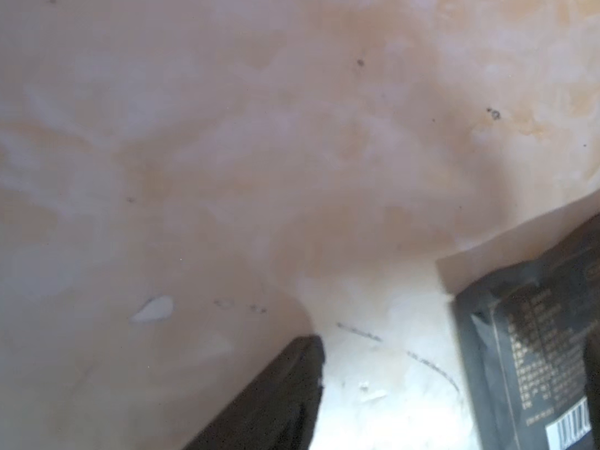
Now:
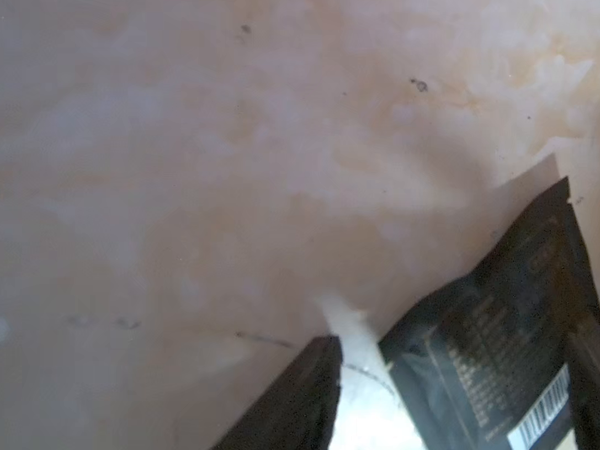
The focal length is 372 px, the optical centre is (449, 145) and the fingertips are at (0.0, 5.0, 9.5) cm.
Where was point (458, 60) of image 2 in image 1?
[527, 92]
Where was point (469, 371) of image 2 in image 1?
[522, 350]
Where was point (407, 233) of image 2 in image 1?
[477, 245]
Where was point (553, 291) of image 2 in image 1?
out of view
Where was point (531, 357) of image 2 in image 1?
[575, 359]
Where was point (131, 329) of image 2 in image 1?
[260, 314]
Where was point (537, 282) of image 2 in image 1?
[591, 290]
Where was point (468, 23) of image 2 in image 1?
[537, 59]
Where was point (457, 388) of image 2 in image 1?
[510, 364]
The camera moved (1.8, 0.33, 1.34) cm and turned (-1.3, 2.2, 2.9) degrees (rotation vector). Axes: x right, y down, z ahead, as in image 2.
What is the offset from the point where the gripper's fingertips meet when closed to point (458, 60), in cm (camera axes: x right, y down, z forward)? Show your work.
In image 1: (527, 92)
Lens distortion: small
With the camera's turn undone = (527, 92) rotated by (1.3, -2.2, -2.9) degrees = (509, 80)
Shift in x = 509 - 458 = 51 px
Pixels from centre = 509 - 449 = 60 px
Depth = (focal length × move right - pixels from centre × move ahead) / shift = (372 × 1.8 - 60 × 1.34) / 51 = (669.6 - 80.4) / 51 = 589.2 / 51 = 11.6 cm
Right of the camera ≈ 0.3 cm
Down from the camera ≈ -2.5 cm
From the fingertips = (right, down, depth) - fingertips = (0.3, -2.5, 11.6) - (0.0, 5.0, 9.5) = (0.3, -7.5, 2.1) cm
Between the fingers? no
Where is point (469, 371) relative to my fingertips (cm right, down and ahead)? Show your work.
In image 1: (522, 350)
Lens distortion: small
With the camera's turn undone = (522, 350) rotated by (1.3, -2.2, -2.9) degrees = (516, 334)
Shift in x = 516 - 469 = 47 px
Pixels from centre = 516 - 449 = 67 px
Depth = (focal length × move right - pixels from centre × move ahead) / shift = (372 × 1.8 - 67 × 1.34) / 47 = (669.6 - 89.78) / 47 = 579.82 / 47 = 12.3 cm
Right of the camera ≈ 0.7 cm
Down from the camera ≈ 7.0 cm
From the fingertips = (right, down, depth) - fingertips = (0.7, 7.0, 12.3) - (0.0, 5.0, 9.5) = (0.7, 2.0, 2.8) cm
Between the fingers? no
